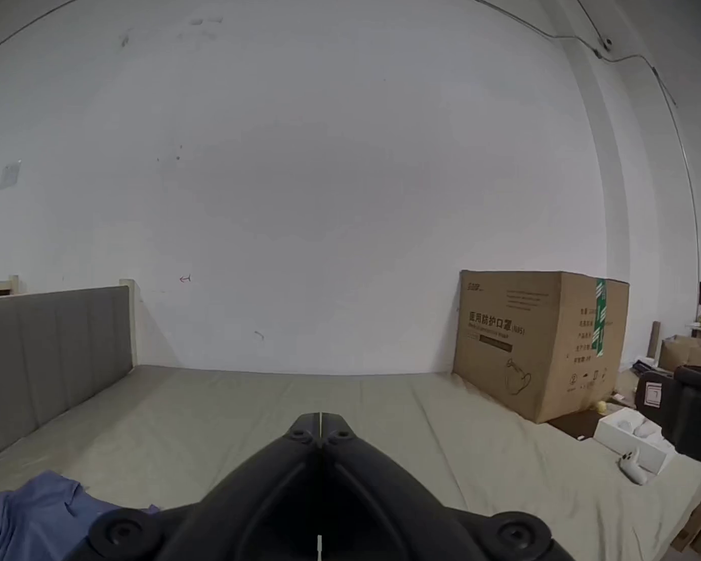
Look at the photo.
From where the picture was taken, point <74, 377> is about 0.606 metres away.
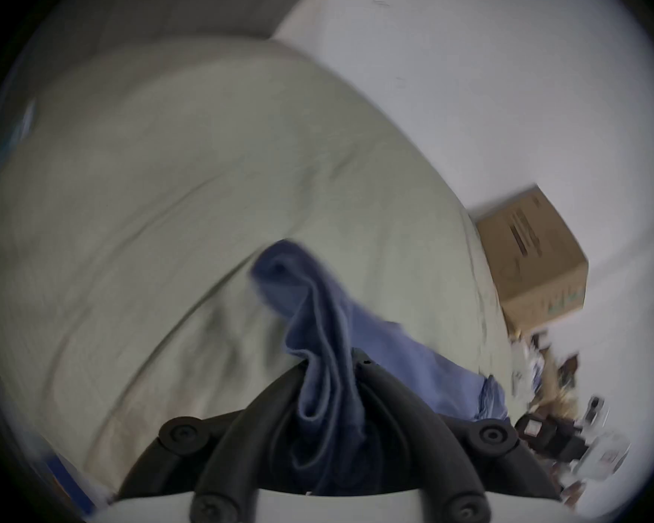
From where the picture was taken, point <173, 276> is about 0.136 metres away.
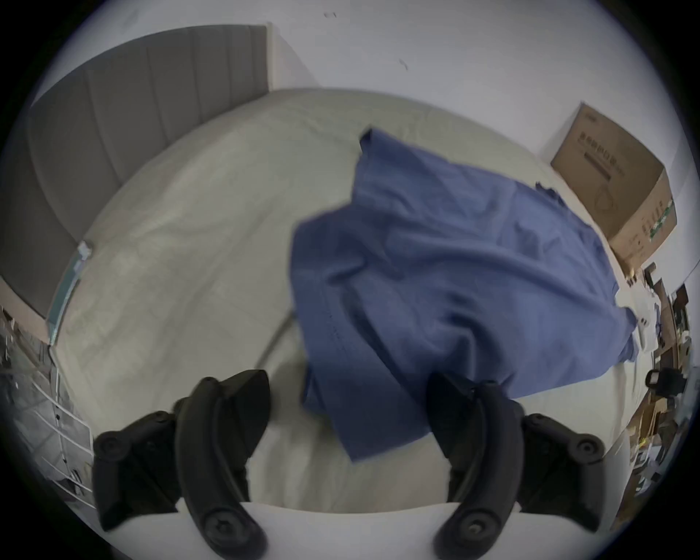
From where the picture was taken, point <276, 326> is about 0.125 metres away.
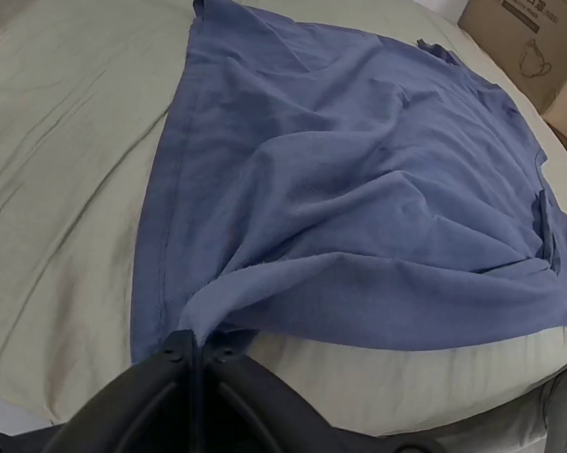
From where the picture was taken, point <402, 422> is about 0.166 metres away.
